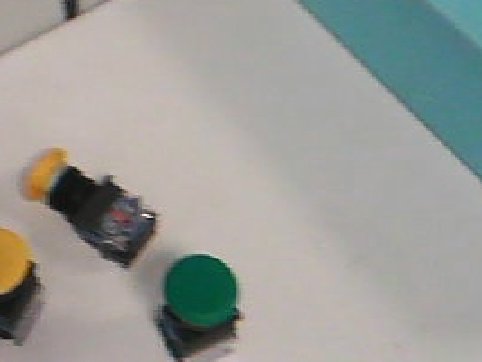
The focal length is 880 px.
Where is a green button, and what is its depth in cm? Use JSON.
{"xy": [198, 283], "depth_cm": 44.8}
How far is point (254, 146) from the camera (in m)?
0.573
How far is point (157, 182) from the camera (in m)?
0.564
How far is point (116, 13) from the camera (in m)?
0.631
